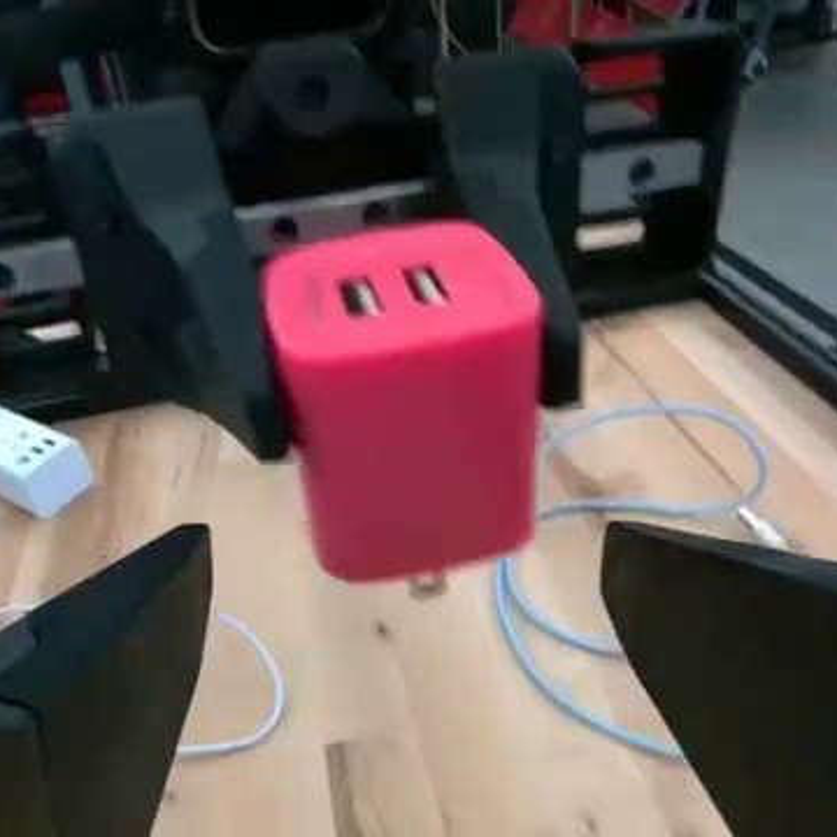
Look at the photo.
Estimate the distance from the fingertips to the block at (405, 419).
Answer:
0.027 meters, roughly.
